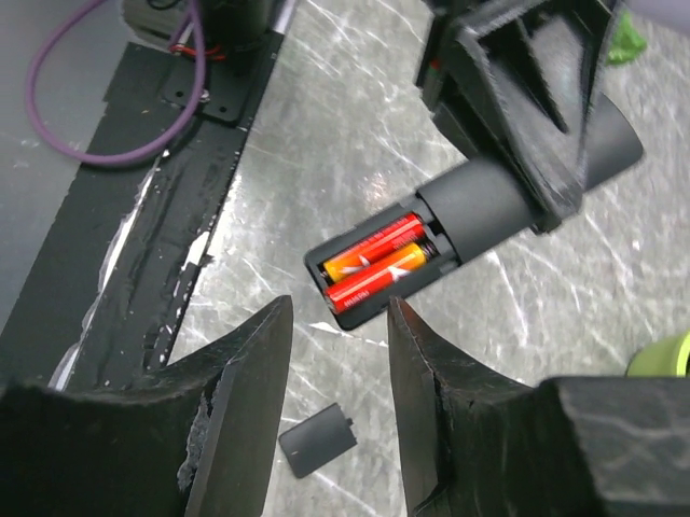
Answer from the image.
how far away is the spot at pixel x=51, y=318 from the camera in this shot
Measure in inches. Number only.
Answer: 12.7
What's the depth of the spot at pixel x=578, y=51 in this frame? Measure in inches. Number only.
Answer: 6.9
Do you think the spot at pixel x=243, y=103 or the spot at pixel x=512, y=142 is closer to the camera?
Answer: spot at pixel x=512, y=142
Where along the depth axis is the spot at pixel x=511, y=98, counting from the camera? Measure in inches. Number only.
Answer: 6.7
